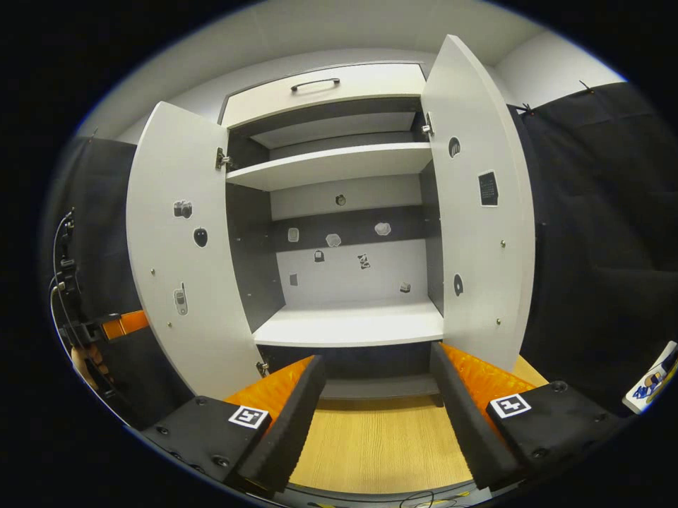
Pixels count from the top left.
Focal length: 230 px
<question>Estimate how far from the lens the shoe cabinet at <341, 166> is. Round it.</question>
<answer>56 centimeters</answer>
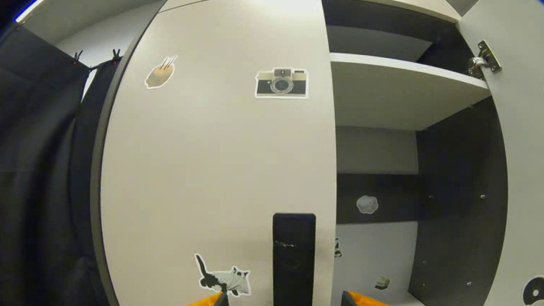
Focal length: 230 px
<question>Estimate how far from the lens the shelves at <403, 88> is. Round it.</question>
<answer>29 centimeters</answer>
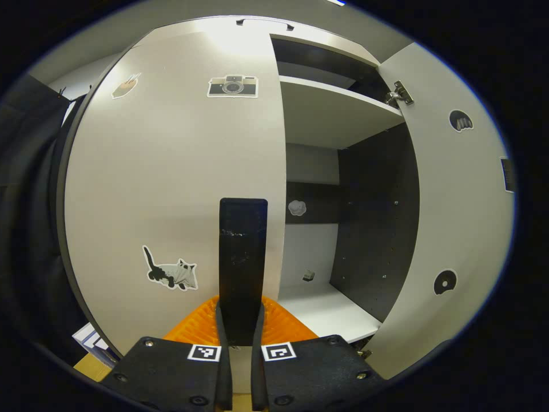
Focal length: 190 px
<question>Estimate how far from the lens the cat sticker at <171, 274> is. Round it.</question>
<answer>14 centimeters</answer>
